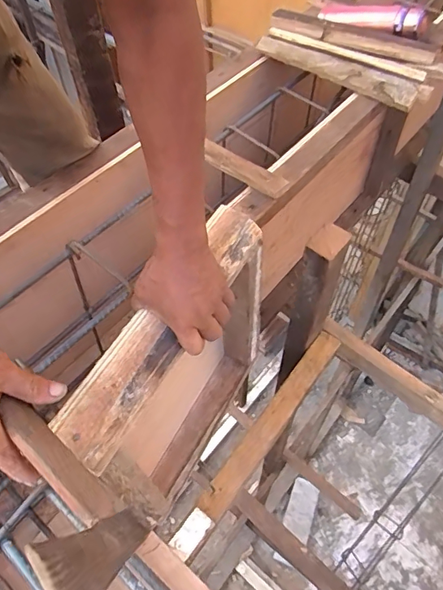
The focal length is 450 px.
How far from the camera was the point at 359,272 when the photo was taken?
2.834 metres

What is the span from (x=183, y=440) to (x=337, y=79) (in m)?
0.731

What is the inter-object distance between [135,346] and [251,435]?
462 mm

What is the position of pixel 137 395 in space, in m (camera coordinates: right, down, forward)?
(-0.091, 0.109, 0.486)

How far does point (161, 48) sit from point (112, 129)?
715mm

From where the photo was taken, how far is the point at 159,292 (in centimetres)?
50.9

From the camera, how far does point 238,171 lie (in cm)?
68.6

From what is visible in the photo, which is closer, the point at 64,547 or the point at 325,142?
the point at 64,547

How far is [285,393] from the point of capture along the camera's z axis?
923 mm

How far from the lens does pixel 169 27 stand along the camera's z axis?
13.90 inches

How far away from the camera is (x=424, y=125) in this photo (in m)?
1.254

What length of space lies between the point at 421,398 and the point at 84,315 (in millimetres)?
694

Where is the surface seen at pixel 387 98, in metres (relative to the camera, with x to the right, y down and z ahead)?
(0.301, -0.358, 0.799)

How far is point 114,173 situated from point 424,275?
6.689 feet

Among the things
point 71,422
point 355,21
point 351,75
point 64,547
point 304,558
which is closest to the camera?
point 64,547

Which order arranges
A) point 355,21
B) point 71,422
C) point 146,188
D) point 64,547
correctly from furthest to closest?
point 355,21 > point 146,188 > point 71,422 > point 64,547

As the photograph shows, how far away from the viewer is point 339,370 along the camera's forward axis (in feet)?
6.804

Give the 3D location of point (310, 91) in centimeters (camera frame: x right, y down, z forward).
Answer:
(20.4, -46.6, 100.8)

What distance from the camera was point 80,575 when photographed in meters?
0.314

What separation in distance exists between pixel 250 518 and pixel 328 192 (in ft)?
4.295

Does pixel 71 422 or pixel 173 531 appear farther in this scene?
pixel 173 531

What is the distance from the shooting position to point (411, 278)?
2.391m

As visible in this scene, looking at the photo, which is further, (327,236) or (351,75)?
(351,75)
